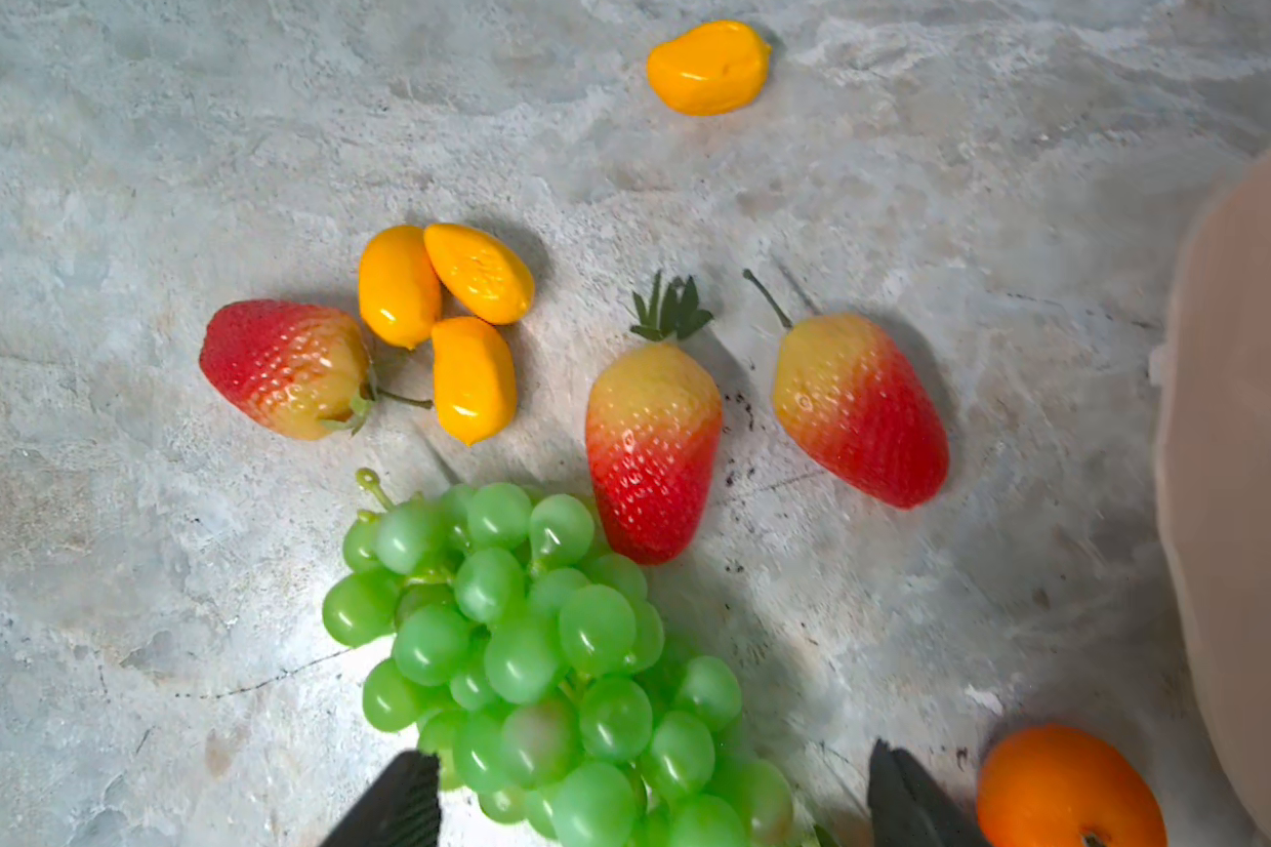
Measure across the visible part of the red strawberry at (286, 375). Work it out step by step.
Physical size ≈ 3.7 cm
Opposite edges: (279, 433), (296, 304)
Size in the image = √((296 - 279)² + (433 - 304)²) = 130 px
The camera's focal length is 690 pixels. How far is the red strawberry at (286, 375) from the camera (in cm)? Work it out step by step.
Distance = focal length × physical size / size in the image = 690 × 3.7 / 130 = 19.6 cm
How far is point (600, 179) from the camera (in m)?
0.239
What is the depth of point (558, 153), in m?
0.242
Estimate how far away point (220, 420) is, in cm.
23.7
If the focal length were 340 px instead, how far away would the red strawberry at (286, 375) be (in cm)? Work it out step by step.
Distance = focal length × physical size / size in the image = 340 × 3.7 / 130 = 9.7 cm
